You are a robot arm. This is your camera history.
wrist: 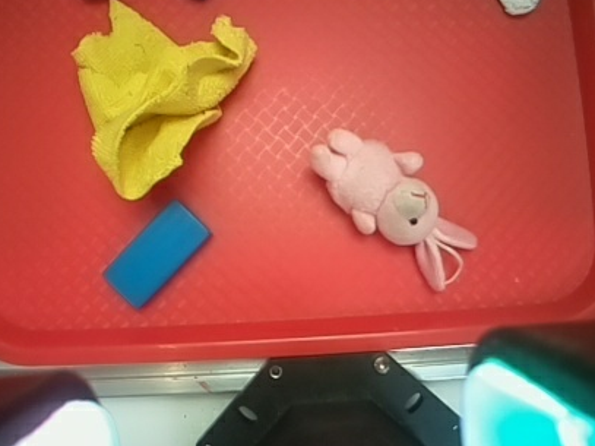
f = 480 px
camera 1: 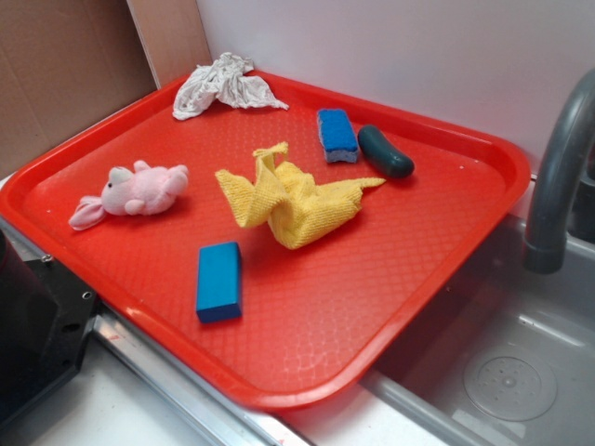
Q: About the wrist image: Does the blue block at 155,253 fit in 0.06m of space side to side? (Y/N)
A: Y
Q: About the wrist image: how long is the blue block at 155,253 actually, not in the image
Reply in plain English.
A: Judging from the image, the blue block at 155,253 is about 0.065m long.
